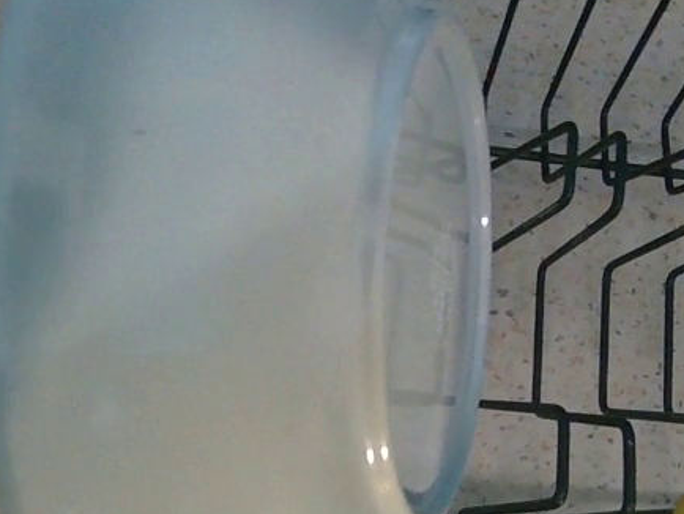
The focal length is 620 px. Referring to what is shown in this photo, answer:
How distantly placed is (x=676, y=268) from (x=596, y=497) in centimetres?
10.2

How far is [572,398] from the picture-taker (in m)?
0.236

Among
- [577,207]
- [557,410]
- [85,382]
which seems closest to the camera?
[85,382]

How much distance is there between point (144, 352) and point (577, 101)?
9.96 inches

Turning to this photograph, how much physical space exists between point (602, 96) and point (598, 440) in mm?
150

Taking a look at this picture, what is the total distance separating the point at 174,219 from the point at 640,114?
26.1cm

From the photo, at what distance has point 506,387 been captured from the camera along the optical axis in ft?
0.775

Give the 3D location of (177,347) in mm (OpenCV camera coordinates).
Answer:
(-17, 10, 67)

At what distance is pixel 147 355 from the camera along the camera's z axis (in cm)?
6.5

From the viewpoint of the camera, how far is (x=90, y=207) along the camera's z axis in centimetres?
6.3

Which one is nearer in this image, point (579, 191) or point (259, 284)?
point (259, 284)

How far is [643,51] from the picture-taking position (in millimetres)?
280

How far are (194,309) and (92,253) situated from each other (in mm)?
12

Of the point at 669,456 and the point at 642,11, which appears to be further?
the point at 642,11

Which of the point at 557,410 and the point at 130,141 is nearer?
the point at 130,141

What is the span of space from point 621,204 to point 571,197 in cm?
2.3

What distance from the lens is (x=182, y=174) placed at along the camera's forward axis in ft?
0.225

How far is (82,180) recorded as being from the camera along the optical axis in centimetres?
6.3

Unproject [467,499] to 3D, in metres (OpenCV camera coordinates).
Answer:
(0.047, 0.091, 0.224)

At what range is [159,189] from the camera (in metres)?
0.067

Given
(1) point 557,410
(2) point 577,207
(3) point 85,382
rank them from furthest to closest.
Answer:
(2) point 577,207 → (1) point 557,410 → (3) point 85,382

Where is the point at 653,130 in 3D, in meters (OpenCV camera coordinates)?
(0.140, -0.057, 0.270)

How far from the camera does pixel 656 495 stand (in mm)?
228
